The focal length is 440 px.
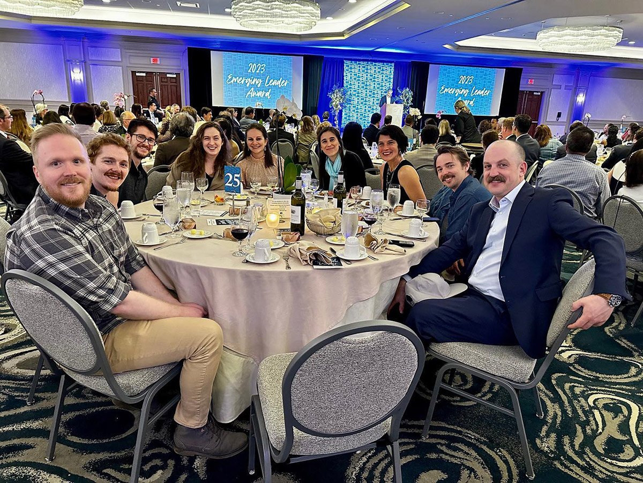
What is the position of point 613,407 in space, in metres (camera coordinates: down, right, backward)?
(0.92, 1.62, -2.41)

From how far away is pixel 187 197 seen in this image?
267 centimetres

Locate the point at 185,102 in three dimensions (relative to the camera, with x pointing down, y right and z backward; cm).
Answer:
(-463, -451, -1449)

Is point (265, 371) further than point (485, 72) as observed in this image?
No

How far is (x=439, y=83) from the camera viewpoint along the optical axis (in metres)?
16.7

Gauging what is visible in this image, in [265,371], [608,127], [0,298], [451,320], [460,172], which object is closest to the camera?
[265,371]

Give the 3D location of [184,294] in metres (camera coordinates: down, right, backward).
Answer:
(0.24, -0.63, -2.01)

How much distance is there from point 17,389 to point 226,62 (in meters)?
13.7

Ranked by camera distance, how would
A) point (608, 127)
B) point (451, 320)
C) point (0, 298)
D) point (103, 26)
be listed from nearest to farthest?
point (451, 320), point (0, 298), point (608, 127), point (103, 26)

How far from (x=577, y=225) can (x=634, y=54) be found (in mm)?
17812

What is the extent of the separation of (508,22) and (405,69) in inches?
286

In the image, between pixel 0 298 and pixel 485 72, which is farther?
pixel 485 72

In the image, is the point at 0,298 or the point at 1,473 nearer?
the point at 1,473

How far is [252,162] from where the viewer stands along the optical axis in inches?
163

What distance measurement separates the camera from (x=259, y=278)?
1872 millimetres

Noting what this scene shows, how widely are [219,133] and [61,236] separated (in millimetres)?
2352

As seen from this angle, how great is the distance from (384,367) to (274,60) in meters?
15.1

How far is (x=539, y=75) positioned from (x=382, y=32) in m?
9.94

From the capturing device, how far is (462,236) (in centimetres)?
246

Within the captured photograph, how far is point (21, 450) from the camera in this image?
1.96 m

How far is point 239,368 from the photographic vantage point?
79.3 inches

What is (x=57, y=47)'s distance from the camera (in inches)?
503

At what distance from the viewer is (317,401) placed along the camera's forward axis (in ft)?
4.04
